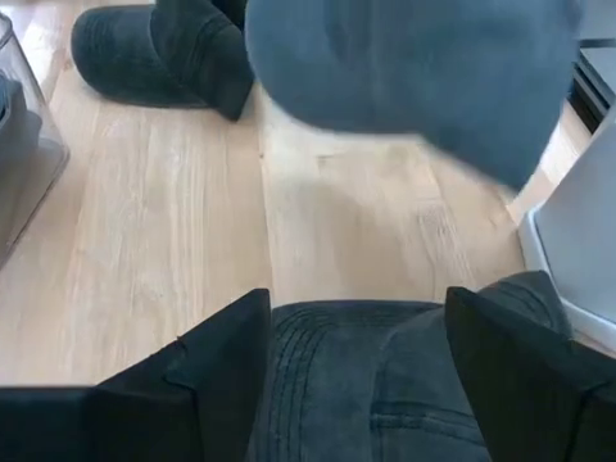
Which lies at a shorter distance from the camera: point x=448, y=315 or point x=144, y=232? Tell me briefly.
Point x=448, y=315 and point x=144, y=232 differ in depth, and the closer of them is point x=448, y=315.

Which lies at a shorter distance from the camera: point x=63, y=306 or point x=218, y=105? Tell me briefly.
Point x=63, y=306 and point x=218, y=105 differ in depth, and the closer of them is point x=63, y=306.

Which lies at a shorter distance from the camera: point x=515, y=403 or point x=540, y=218? Tell me briefly.
Point x=515, y=403 and point x=540, y=218 differ in depth, and the closer of them is point x=515, y=403.

How far away from the viewer does point x=137, y=27 sit, in centimetres? Tell me briefly.
The depth of point x=137, y=27 is 37.7 centimetres.

